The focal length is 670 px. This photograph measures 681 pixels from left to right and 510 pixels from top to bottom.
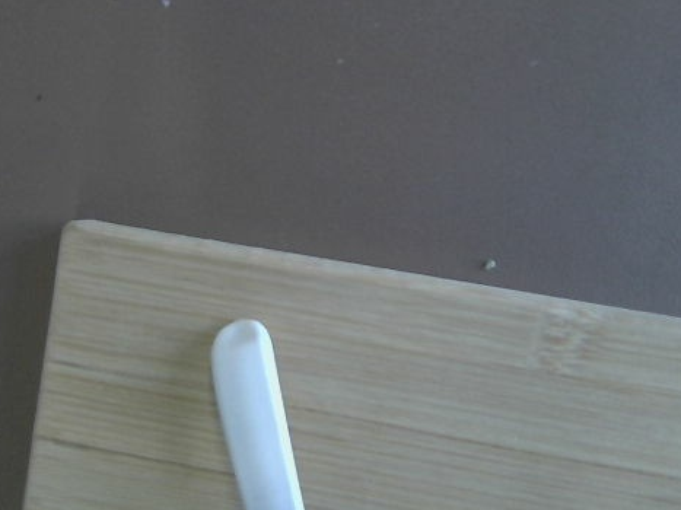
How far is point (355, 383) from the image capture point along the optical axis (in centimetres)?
18.8

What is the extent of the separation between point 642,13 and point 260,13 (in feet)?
0.363

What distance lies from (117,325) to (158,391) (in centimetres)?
2.2

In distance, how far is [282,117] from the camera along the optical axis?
20.1 cm

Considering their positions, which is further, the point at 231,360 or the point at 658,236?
the point at 658,236

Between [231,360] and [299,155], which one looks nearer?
[231,360]

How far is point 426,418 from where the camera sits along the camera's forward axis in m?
0.189

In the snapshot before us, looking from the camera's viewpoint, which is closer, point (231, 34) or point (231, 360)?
point (231, 360)

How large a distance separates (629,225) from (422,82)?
0.073 meters

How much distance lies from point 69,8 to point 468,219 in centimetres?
13.7

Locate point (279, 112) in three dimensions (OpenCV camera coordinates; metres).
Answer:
(-0.018, -0.043, 0.201)

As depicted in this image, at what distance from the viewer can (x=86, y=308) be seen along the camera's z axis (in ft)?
0.616

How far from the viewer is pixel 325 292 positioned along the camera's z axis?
187 millimetres

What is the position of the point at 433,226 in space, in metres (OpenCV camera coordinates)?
(0.028, -0.008, 0.203)

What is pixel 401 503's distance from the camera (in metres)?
0.190

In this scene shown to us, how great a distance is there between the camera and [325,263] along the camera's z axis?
7.43 inches

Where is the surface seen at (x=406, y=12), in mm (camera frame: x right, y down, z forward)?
(19, -71, 199)

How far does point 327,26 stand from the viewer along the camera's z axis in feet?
0.653

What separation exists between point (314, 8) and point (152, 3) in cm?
4.9

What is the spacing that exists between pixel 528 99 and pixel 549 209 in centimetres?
3.3

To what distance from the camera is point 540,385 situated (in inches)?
7.41
